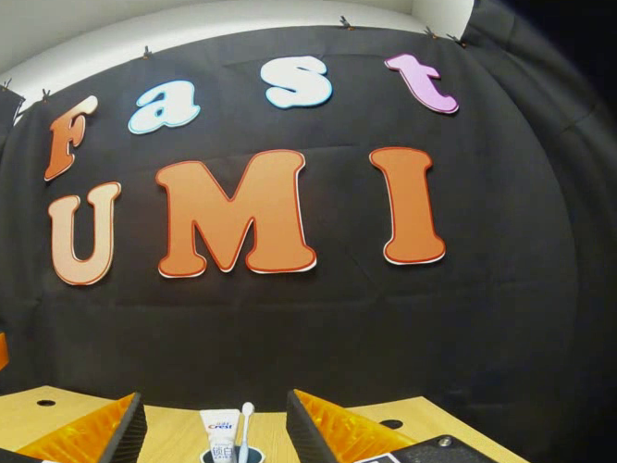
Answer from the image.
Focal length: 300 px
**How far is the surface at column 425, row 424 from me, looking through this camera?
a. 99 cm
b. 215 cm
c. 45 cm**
c

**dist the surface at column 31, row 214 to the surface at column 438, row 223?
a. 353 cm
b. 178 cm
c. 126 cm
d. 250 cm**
c

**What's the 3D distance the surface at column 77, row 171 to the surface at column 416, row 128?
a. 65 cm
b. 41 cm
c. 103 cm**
c

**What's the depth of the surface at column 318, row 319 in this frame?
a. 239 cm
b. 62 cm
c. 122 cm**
b

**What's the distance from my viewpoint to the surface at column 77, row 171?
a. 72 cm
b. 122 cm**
a

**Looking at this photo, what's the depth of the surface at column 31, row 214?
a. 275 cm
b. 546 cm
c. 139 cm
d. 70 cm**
d

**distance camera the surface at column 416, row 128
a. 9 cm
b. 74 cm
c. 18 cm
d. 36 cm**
b

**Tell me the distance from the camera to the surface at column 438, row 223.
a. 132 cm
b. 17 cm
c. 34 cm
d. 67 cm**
d

